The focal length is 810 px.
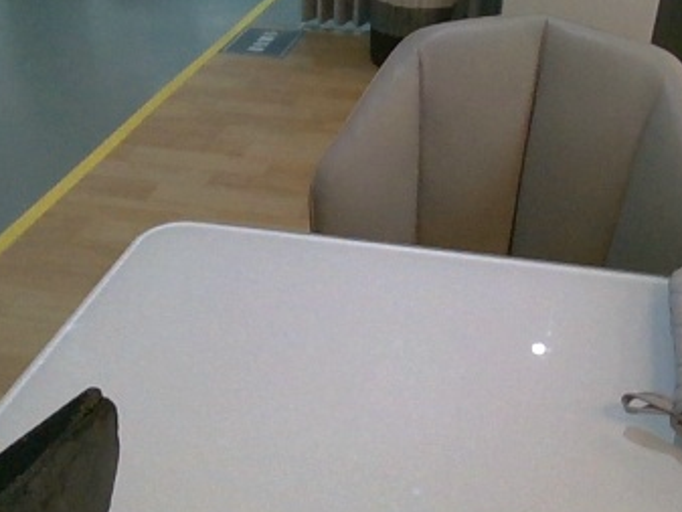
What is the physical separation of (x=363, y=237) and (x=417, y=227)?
7.3cm

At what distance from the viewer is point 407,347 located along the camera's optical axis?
0.668 m

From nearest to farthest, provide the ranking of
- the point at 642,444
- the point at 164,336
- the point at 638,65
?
the point at 642,444, the point at 164,336, the point at 638,65

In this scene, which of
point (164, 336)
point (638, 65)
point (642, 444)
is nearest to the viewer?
point (642, 444)

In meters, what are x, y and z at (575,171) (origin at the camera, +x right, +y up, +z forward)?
(0.258, 0.093, 0.878)

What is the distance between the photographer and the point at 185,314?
710mm

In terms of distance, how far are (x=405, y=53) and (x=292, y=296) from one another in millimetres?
302

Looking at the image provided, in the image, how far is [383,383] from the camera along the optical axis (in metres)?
0.627

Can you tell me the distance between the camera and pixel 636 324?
68.8 centimetres

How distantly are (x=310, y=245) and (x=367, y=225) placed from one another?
0.086 metres

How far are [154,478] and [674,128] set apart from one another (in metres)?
0.615

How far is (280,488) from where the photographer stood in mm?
535

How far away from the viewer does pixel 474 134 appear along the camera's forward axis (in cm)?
87.4

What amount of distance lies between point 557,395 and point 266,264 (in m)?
0.314

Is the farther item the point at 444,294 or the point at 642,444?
the point at 444,294

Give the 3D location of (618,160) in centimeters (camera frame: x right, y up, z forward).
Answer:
(29.9, 10.3, 86.0)

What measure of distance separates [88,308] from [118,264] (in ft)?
0.255

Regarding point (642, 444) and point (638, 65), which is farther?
point (638, 65)

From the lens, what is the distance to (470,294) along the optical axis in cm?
74.2

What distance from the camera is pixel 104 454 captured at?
0.315ft

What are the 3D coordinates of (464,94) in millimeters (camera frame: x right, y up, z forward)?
(132, 173, 858)

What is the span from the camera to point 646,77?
0.829 metres

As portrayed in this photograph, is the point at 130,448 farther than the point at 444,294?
No
